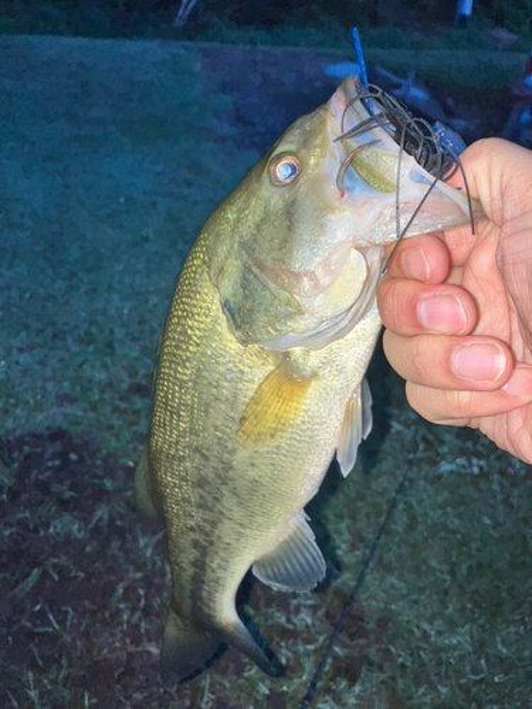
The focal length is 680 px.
Determine whether pixel <301, 552> or the largemouth bass is closer to the camera. Format: JSON
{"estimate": "largemouth bass"}
depth of pixel <416, 214>
In mm, please. Format: JSON
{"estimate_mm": 226}
Estimate the true distance between the largemouth bass at <273, 363> and pixel <301, 552>. In mm, please. Format: JSON
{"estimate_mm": 109}
